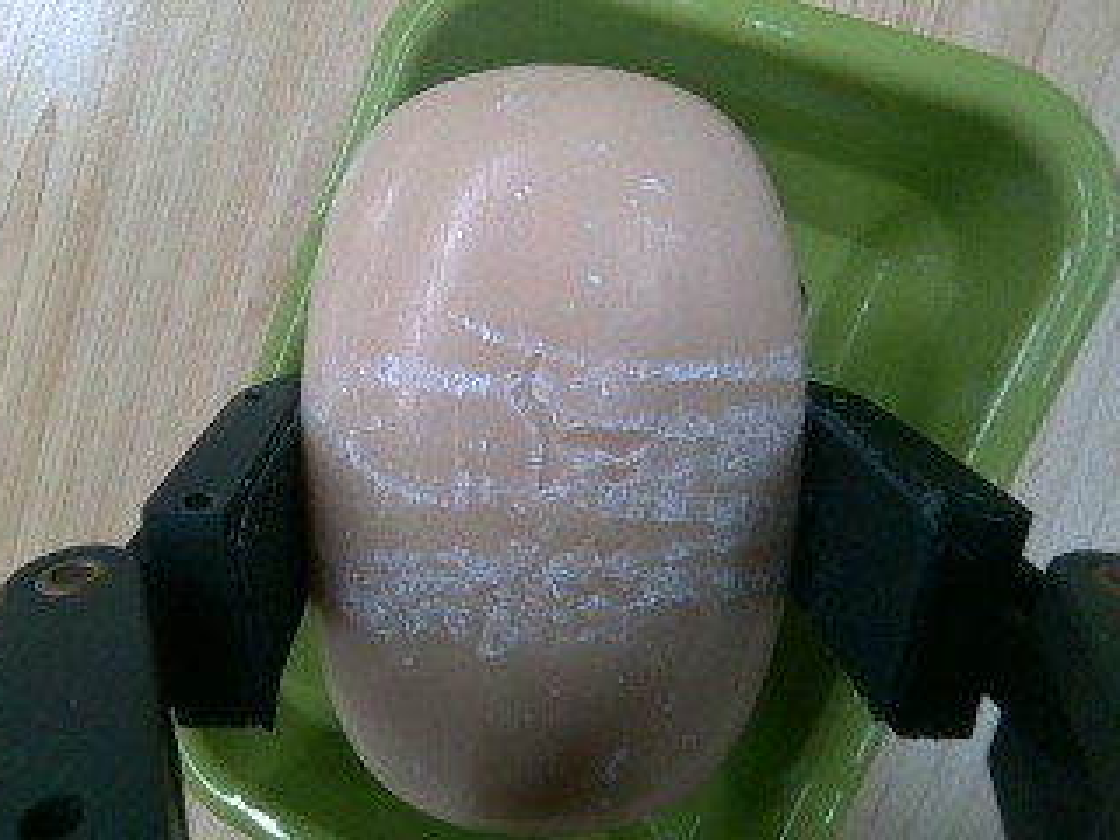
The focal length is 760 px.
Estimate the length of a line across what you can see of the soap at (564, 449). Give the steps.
Real size ≈ 4.8 cm
Edges: (306, 449), (799, 449)
Size in the image = 799 − 306 = 493 px
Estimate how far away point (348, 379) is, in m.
0.07
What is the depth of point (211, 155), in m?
0.14
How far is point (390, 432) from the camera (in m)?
0.07
